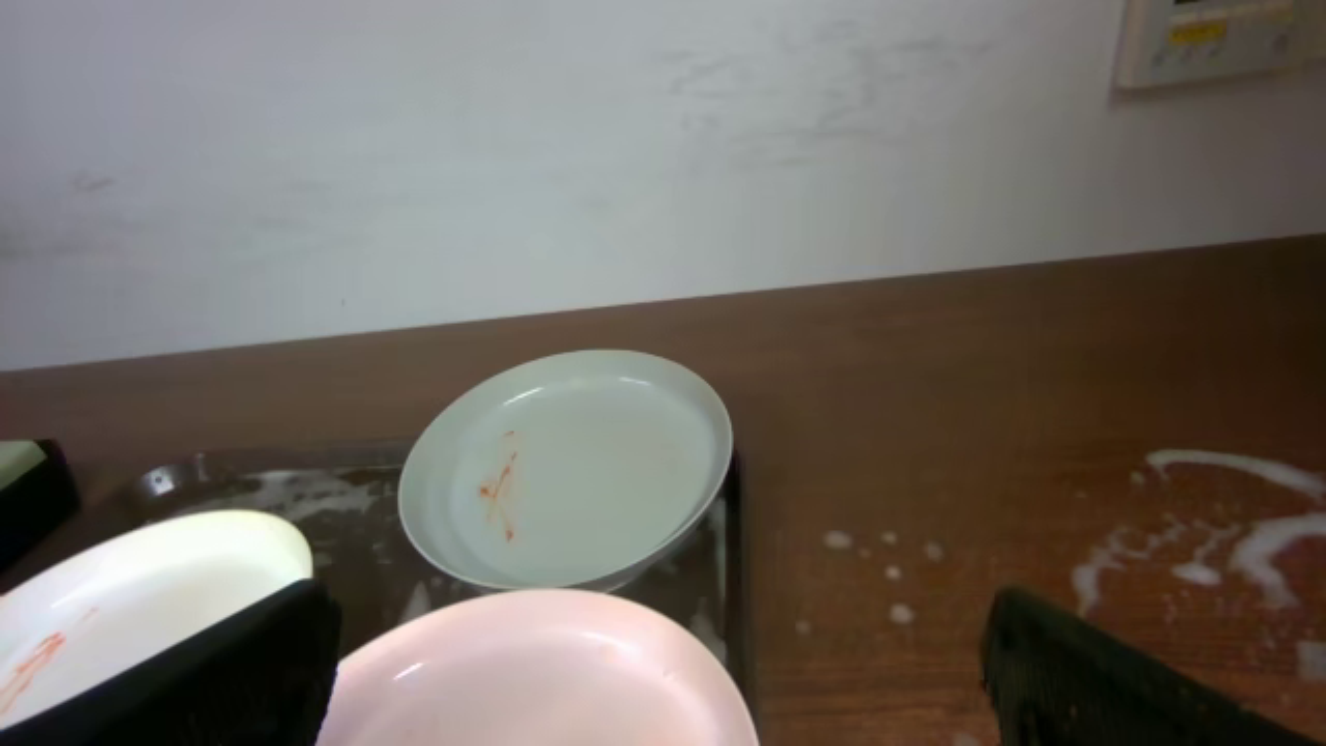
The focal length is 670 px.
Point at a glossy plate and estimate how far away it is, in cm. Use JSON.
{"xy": [568, 463], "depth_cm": 40.0}
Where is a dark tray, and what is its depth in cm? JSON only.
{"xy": [324, 485], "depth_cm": 43.3}
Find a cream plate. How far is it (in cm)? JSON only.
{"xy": [131, 597], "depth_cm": 36.1}
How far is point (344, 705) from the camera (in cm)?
26.5
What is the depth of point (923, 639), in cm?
28.0
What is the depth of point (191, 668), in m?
0.07
